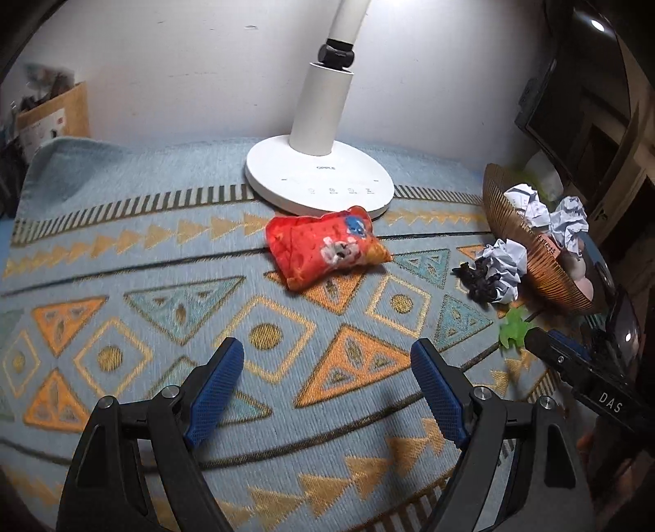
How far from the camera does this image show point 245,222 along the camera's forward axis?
0.620ft

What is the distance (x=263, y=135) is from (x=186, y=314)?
24.8 cm

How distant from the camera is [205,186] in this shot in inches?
8.05

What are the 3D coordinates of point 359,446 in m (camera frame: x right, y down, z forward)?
(0.019, 0.092, 0.110)

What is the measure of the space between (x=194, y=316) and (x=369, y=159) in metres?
0.253

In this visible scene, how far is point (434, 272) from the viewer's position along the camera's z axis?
208mm

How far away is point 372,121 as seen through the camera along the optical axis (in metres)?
0.309

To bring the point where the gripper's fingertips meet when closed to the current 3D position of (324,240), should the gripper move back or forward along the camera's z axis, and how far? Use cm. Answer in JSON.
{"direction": "forward", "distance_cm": 3.0}

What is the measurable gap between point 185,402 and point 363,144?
37.0 cm

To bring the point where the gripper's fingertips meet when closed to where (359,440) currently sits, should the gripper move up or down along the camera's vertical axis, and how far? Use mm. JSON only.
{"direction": "down", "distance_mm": 55}

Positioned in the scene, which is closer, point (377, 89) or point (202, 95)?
point (202, 95)

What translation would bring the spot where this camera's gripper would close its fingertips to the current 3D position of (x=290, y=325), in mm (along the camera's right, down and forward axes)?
(-20, -4, 16)

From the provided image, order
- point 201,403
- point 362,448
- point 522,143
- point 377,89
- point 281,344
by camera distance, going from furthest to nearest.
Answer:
point 522,143 > point 377,89 > point 281,344 > point 362,448 > point 201,403

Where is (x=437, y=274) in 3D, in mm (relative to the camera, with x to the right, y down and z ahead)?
(100, 1, 207)

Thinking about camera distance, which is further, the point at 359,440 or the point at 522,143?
the point at 522,143

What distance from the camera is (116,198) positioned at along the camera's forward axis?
170 mm

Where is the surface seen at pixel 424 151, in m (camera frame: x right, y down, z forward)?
(0.174, -0.212, 0.377)

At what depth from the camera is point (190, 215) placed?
17.9 cm

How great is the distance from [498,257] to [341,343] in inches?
6.64

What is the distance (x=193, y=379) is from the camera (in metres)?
0.077

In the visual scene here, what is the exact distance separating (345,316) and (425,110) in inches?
13.84

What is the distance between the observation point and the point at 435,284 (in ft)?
0.653

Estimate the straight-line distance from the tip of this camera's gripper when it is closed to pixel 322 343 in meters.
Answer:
0.015

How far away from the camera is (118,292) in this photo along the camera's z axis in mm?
124

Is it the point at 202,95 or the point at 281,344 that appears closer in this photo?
the point at 281,344

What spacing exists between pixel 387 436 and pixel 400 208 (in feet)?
0.717

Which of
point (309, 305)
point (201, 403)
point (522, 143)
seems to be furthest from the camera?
point (522, 143)
